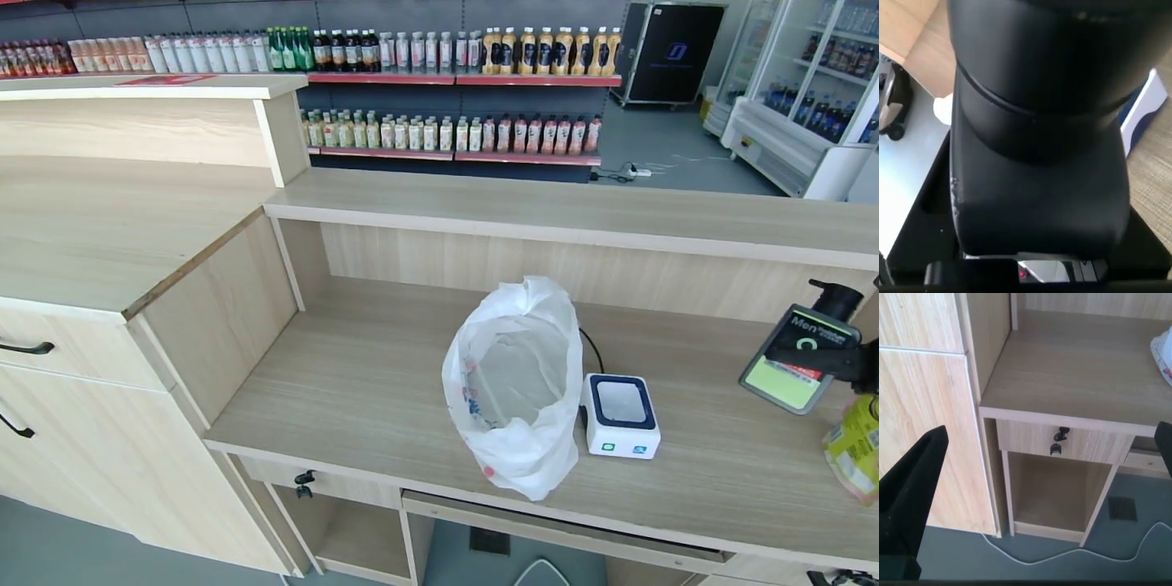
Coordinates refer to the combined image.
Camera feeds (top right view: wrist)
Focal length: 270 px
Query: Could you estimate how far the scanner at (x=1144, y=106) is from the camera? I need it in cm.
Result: about 32.8 cm
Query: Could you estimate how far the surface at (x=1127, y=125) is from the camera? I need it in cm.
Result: about 32.1 cm
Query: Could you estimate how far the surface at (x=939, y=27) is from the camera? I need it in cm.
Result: about 70.9 cm
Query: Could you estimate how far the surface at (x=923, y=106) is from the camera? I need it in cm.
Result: about 190.2 cm
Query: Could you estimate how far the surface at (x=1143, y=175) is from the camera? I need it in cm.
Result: about 34.1 cm
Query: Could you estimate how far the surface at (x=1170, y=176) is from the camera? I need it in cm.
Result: about 32.7 cm
